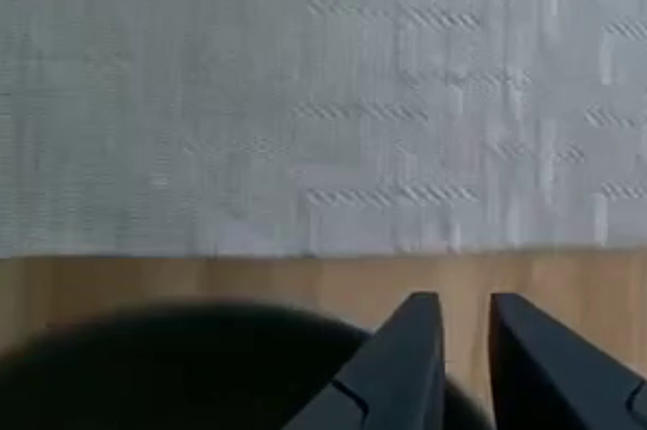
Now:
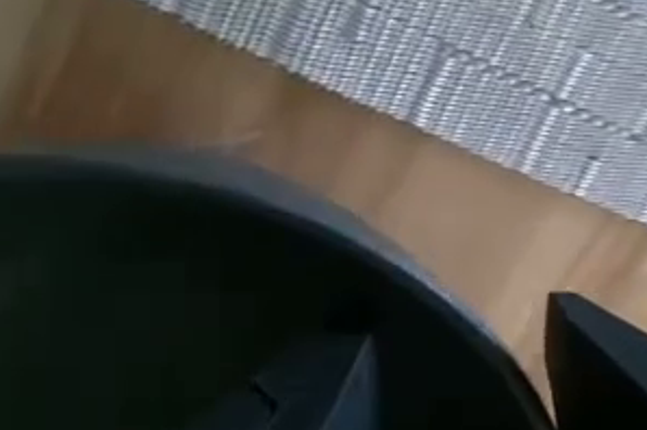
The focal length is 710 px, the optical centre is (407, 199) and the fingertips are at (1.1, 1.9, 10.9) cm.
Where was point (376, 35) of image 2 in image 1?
[255, 206]
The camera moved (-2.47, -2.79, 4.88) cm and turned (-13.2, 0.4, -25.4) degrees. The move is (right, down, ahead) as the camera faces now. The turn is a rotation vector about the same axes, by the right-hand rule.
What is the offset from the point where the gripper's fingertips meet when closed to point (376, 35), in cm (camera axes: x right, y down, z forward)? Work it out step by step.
In image 1: (255, 206)
Lens distortion: small
With the camera's turn undone = (255, 206) rotated by (13.2, -0.4, 25.4) degrees = (293, -25)
Parallax in x = 293 − 376 = -83 px
Pixels from centre = 293 − 407 = -114 px
Depth = (focal length × move right − pixels from centre × move ahead) ÷ parallax = (710 × (-2.47) − (-114) × 4.88) ÷ (-83) = (-1753.7 − (-556.32)) ÷ (-83) = -1197.38 ÷ (-83) = 14.4 cm
Right of the camera = (x − centre x) × depth ÷ focal length = (376 − 407) × 14.4 ÷ 710 = -0.6 cm
Down from the camera = (y − centre y) × depth ÷ focal length = (35 − 199) × 14.4 ÷ 710 = -3.3 cm
From the fingertips = (right, down, depth) − fingertips = (-0.6, -3.3, 14.4) − (1.1, 1.9, 10.9) = (-1.7, -5.2, 3.5) cm
Is that point where the fingertips would close? no
